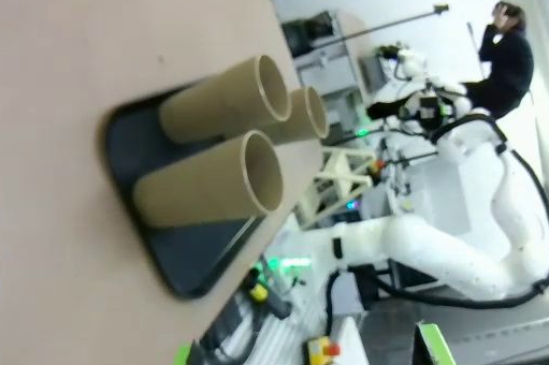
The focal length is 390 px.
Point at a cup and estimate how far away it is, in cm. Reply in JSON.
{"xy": [230, 181], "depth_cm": 36.1}
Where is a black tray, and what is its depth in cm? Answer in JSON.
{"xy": [192, 256], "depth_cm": 51.0}
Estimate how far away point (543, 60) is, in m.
3.09
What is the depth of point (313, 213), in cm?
233.4
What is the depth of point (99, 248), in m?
0.38
